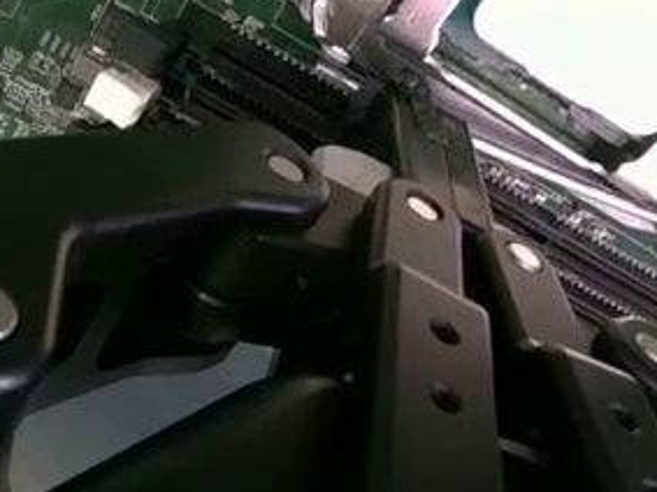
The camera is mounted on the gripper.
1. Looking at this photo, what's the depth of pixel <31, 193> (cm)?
about 9 cm
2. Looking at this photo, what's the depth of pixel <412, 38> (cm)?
about 15 cm
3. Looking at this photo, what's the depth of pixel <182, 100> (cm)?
about 15 cm
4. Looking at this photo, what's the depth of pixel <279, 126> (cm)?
about 16 cm
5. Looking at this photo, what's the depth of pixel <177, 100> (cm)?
about 15 cm
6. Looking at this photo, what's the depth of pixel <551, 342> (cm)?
about 11 cm
